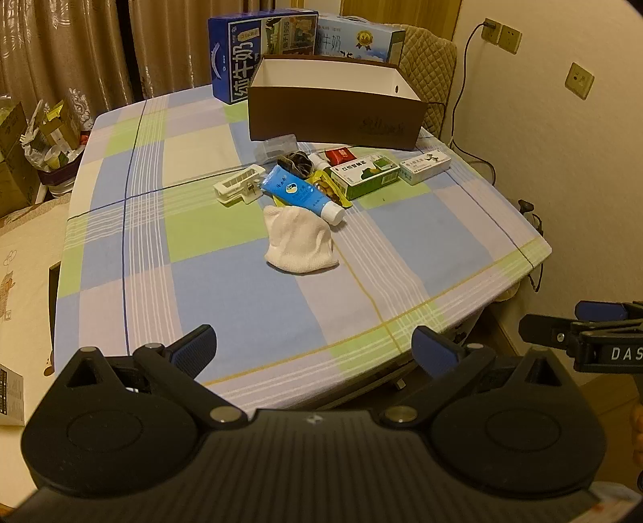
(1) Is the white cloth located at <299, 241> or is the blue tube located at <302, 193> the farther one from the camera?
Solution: the blue tube
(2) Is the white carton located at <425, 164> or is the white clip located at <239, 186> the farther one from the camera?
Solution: the white carton
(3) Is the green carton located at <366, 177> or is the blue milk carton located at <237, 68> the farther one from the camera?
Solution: the blue milk carton
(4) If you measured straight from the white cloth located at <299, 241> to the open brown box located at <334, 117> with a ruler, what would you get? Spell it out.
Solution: three hundred millimetres
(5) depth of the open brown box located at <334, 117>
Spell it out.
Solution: five hundred twenty-six millimetres
